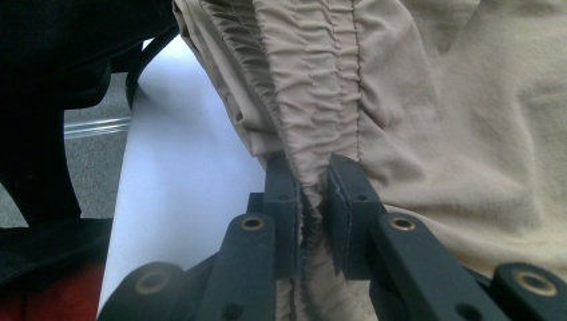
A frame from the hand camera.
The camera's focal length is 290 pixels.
Prompt: In this picture, how far from the camera is the elastic waistband located at x=314, y=100? Round it. Say it as you would aloud.
Response: ten centimetres

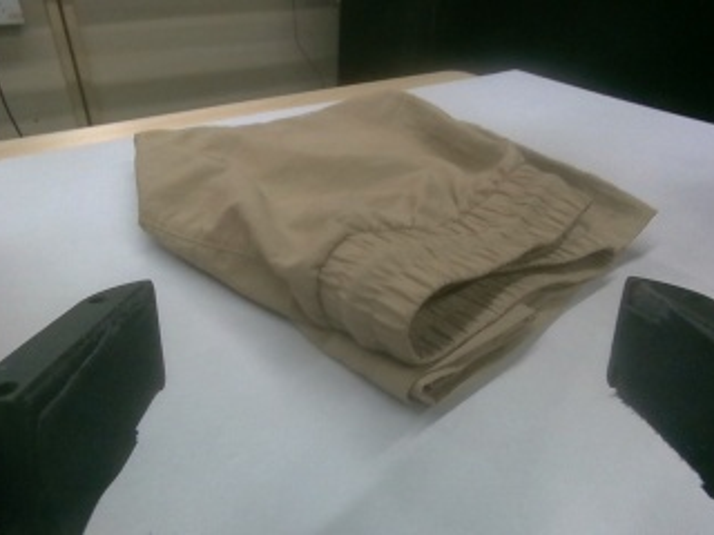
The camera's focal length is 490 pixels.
Prompt: In this picture, how far from the camera is the trousers located at x=389, y=224? Round it. Say it as you would aloud.
Response: twenty-three centimetres

